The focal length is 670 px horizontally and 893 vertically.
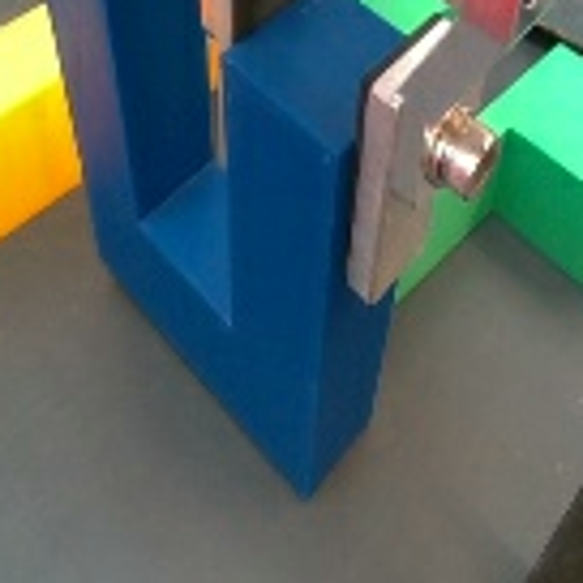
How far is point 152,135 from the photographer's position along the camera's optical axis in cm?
19.6

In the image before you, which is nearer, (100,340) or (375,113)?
(375,113)

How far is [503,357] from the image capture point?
0.220m

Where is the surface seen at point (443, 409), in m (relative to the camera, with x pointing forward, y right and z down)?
(0.210, 0.047, 0.028)

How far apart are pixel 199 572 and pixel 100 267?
0.097m

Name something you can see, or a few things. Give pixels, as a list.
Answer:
- matte dark blue U-shaped block [220, 165]

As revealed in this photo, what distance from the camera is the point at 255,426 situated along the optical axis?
19.8 centimetres

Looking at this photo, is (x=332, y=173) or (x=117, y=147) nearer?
(x=332, y=173)

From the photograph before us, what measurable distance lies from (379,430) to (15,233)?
0.480 feet

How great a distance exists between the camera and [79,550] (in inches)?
7.28

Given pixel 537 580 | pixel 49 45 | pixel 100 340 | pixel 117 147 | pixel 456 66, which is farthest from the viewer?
pixel 49 45

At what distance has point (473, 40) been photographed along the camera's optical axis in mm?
115

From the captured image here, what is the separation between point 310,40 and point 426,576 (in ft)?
0.363

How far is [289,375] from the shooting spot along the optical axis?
175mm

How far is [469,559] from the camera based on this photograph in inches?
7.25

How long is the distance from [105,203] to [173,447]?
65mm

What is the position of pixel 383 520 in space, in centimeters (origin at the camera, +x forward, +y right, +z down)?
(19.0, 2.6, 4.9)

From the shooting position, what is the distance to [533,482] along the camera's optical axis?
19.7 cm
